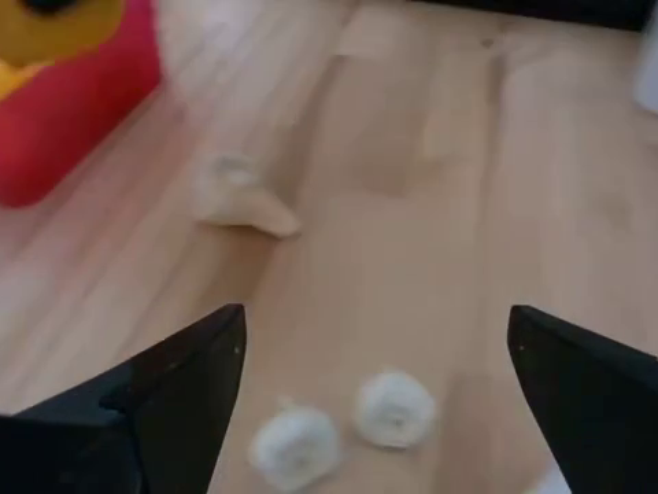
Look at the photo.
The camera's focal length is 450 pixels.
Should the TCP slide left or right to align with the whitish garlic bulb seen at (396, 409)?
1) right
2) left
1) right
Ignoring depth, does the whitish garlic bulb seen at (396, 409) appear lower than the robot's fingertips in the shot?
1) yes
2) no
1) yes
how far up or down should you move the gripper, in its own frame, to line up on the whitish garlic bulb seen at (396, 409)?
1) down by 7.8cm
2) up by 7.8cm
1) down by 7.8cm
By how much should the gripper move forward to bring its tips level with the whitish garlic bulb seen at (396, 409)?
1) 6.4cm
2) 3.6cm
1) 6.4cm
